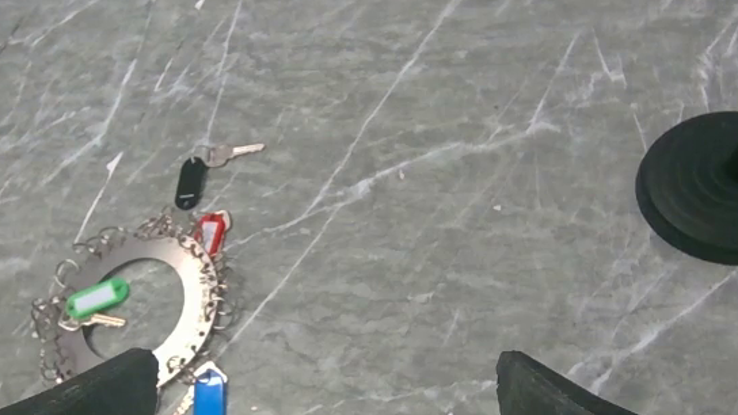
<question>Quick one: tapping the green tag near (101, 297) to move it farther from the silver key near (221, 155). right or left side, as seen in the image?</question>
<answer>Right.</answer>
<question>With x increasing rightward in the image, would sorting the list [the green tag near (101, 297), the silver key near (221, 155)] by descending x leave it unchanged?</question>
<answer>No.</answer>
